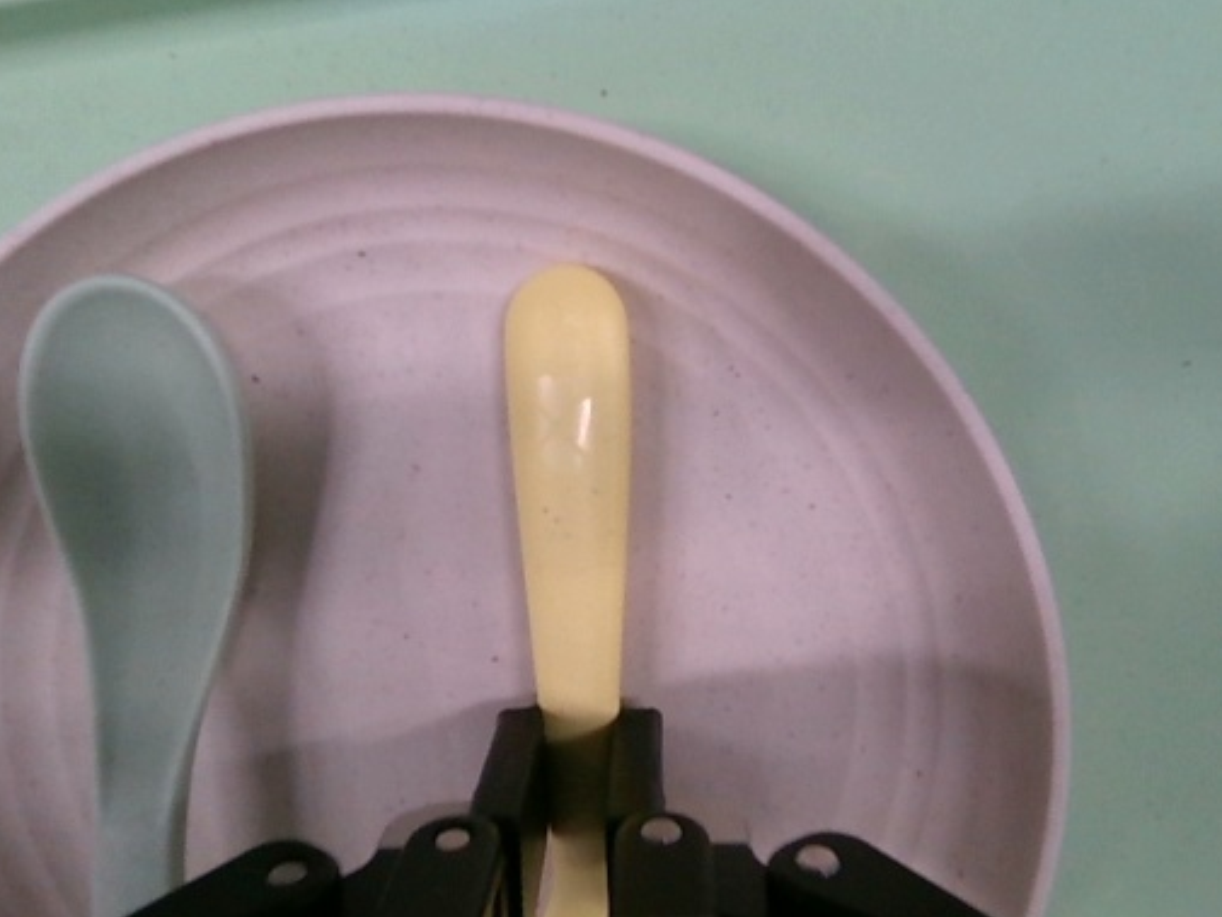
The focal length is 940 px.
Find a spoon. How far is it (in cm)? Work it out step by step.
Pixel: (136, 538)
Opposite edges: (110, 275), (188, 804)
Apparent span = sqrt((188 - 110)**2 + (804 - 275)**2) = 535 px
Actual span ~ 8.9 cm
Distance = focal length * actual span / apparent span = 940 * 8.9 / 535 = 15.6 cm
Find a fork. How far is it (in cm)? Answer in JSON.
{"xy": [569, 516], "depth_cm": 15.0}
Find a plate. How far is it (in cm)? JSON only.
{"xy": [831, 538], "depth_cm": 16.2}
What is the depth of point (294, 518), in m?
0.165
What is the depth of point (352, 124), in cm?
14.7
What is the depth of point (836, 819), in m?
0.166
